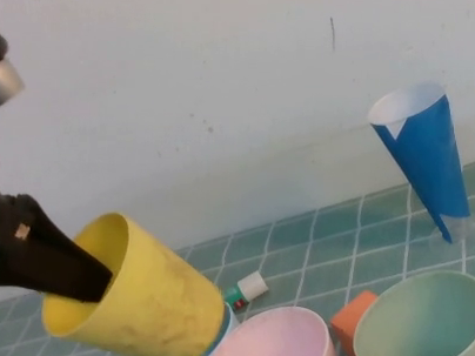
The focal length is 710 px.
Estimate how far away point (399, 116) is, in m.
0.492
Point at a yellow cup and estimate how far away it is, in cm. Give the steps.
Position in the image: (160, 311)
Edges: (113, 351), (165, 247)
Apparent span = √((165 - 113)² + (351 - 247)²) = 116 px
True span ≈ 6.6 cm
Depth = focal length × true span / apparent span = 710 × 6.6 / 116 = 40.4 cm
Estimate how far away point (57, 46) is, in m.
0.599
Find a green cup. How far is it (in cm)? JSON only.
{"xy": [427, 341], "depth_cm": 41.5}
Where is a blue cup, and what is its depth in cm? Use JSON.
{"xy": [410, 120], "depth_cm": 46.4}
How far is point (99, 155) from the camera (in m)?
0.663
